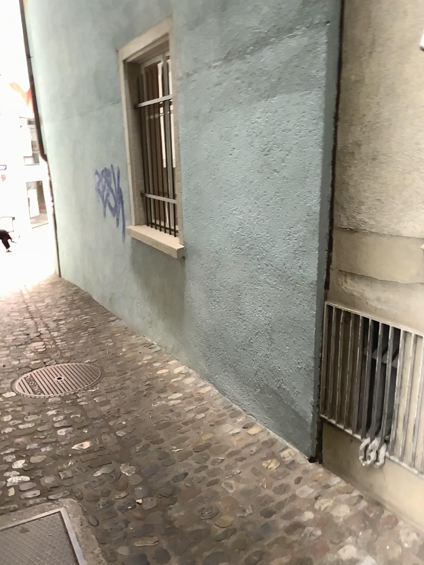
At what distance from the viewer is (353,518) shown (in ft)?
6.88

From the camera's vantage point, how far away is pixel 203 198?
330 centimetres

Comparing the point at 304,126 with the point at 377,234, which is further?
the point at 304,126

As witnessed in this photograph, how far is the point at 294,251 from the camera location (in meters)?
2.39

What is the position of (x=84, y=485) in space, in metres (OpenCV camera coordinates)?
(-0.67, 1.10, 2.47)

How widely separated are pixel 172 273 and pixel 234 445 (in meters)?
1.75

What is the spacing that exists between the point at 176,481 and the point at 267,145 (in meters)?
1.83

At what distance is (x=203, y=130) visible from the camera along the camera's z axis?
3.14 meters

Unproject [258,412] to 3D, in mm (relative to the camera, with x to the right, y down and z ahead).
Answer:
(299, 862, 2967)

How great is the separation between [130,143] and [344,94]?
116 inches

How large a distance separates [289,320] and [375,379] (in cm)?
57

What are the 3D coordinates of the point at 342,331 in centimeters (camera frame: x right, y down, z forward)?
(63, 26, 226)

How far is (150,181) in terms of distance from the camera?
14.4ft

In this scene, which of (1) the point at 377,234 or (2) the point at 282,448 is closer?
(1) the point at 377,234

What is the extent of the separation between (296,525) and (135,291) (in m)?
3.19

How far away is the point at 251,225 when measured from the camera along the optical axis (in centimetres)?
274

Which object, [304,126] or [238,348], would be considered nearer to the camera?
[304,126]

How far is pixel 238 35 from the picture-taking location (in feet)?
8.45

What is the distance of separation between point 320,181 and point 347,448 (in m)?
1.30

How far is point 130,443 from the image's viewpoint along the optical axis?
9.36ft

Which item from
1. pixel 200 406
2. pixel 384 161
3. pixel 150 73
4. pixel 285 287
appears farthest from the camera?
pixel 150 73

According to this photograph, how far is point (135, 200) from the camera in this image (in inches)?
183

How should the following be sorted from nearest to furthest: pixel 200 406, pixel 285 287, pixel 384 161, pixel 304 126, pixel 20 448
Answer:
1. pixel 384 161
2. pixel 304 126
3. pixel 285 287
4. pixel 20 448
5. pixel 200 406
